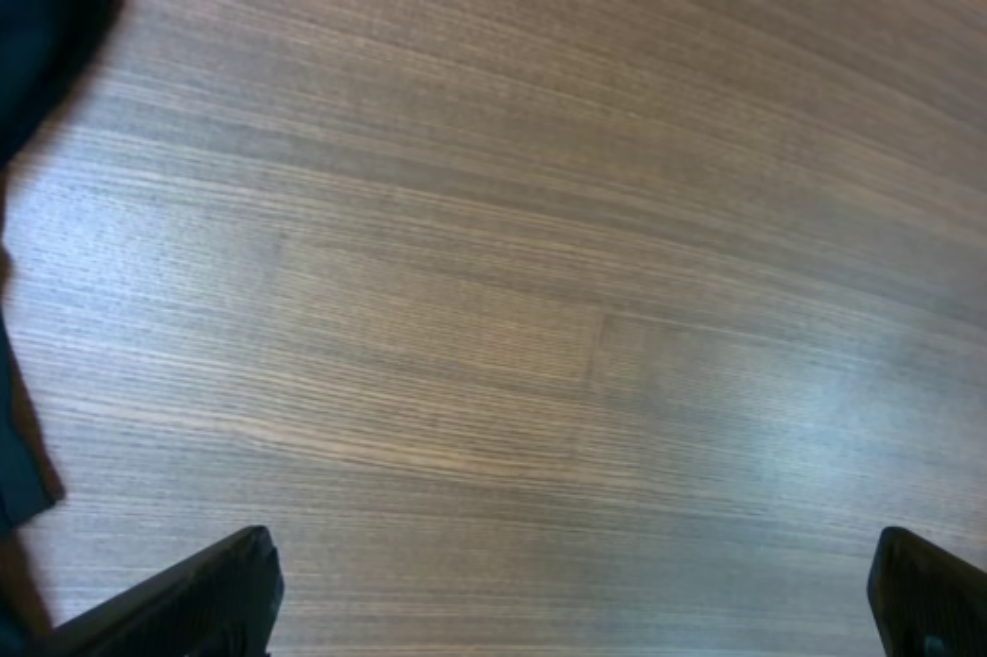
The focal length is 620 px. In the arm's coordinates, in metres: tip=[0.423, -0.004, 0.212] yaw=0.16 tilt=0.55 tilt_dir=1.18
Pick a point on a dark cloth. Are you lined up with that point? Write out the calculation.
Dark cloth: pixel (36, 34)
Going straight down, the gripper lands at: (442, 410)
Error right in the image ≈ -0.160 m
Error up in the image ≈ 0.153 m
Image right, in the arm's axes = (cos(yaw), sin(yaw)) = (cos(0.16), sin(0.16)) = (0.987, 0.159)
Image up, in the arm's axes = (-sin(yaw), cos(yaw)) = (-0.159, 0.987)
Move = error right × image right + error up × image up = -0.160 × (0.987, 0.159) + 0.153 × (-0.159, 0.987) = (-0.182, 0.126) m
New position = tip + move = (0.423, -0.004) + (-0.182, 0.126) = (0.241, 0.122) m
Length of the move = √((-0.182)² + 0.126²) = 0.221 m
Lined up (within 0.02 m)? 0.221 ≥ 0.02, so no
